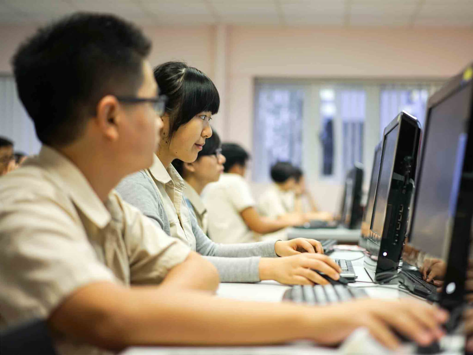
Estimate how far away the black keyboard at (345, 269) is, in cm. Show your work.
Opposite edges: (342, 259), (350, 282)
Physical size ≈ 7.3 cm
Size in pixels = sqrt((350 - 342)^2 + (282 - 259)^2) = 24 px
Focal length ≈ 470 px
Distance from the camera = focal length * physical size / size in pixels = 470 * 7.3 / 24 = 143.0 cm
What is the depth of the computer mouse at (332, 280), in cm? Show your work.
Opposite edges: (315, 271), (347, 283)
Physical size ≈ 8.9 cm
Size in pixels = sqrt((347 - 315)^2 + (283 - 271)^2) = 34 px
Distance from the camera = focal length * physical size / size in pixels = 470 * 8.9 / 34 = 123.0 cm
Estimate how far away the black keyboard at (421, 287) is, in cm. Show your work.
Opposite edges: (400, 270), (436, 301)
Physical size ≈ 11.6 cm
Size in pixels = sqrt((436 - 400)^2 + (301 - 270)^2) = 48 px
Distance from the camera = focal length * physical size / size in pixels = 470 * 11.6 / 48 = 113.6 cm
